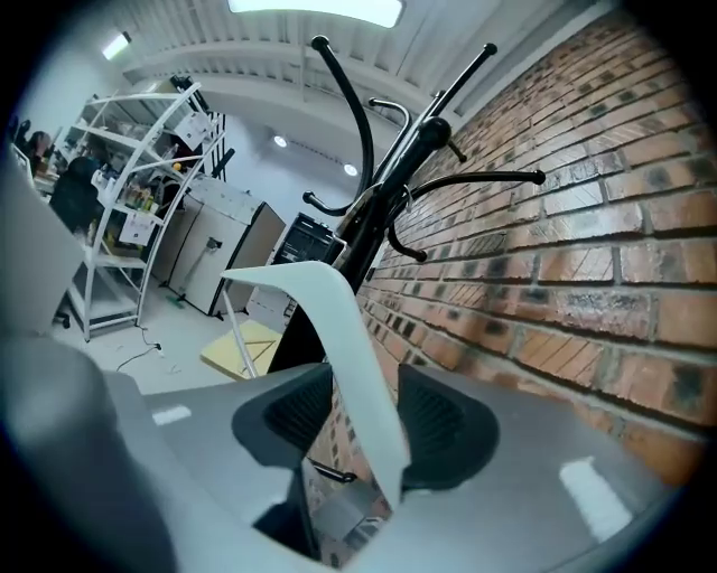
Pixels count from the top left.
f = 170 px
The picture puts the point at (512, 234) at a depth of 25.0 centimetres.
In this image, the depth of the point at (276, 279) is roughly 14.1 centimetres.
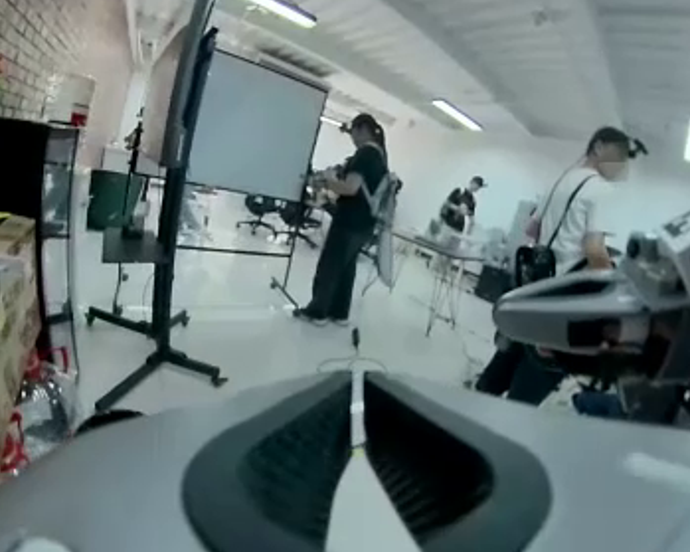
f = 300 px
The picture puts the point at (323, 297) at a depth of 209.2 centimetres.
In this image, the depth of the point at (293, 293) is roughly 256.9 centimetres.
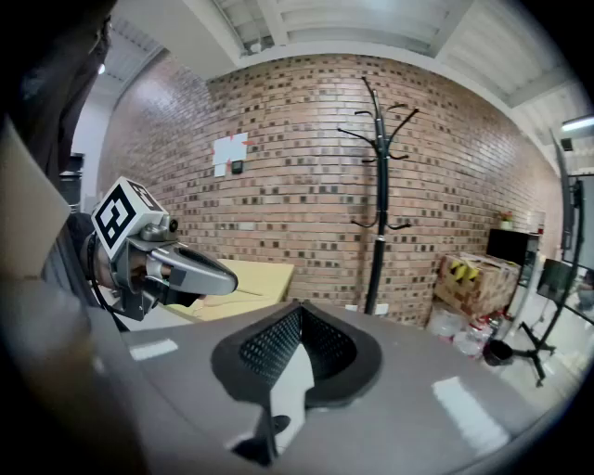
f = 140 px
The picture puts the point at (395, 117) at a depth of 73.0 centimetres.
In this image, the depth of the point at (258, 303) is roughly 49.8 centimetres.
